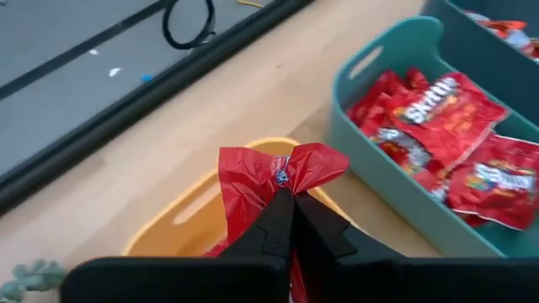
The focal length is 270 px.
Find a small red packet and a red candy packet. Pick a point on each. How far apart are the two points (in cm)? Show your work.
Small red packet: at (448, 114), depth ≈ 21.9 cm
Red candy packet: at (493, 186), depth ≈ 20.9 cm
Offset across the image ≈ 6.3 cm
Depth offset = 21.9 - 20.9 = 1.0 cm
Total distance = √(offset across the image² + depth offset²) = √(6.3² + 1.0²) = 6.4 cm
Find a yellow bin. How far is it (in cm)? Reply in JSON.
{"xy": [186, 230], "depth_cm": 19.2}
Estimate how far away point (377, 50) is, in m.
0.254
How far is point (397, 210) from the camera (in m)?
0.235
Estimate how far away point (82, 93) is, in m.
1.211
